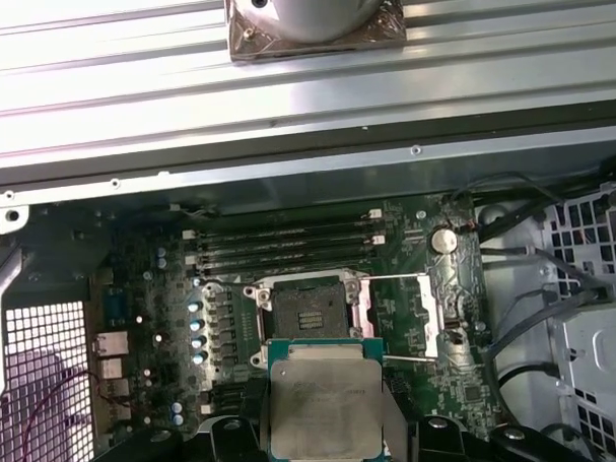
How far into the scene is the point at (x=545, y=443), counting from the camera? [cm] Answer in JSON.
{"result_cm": 9.9}
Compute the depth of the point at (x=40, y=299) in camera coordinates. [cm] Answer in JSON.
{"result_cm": 24.2}
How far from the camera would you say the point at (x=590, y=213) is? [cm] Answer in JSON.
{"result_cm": 28.7}
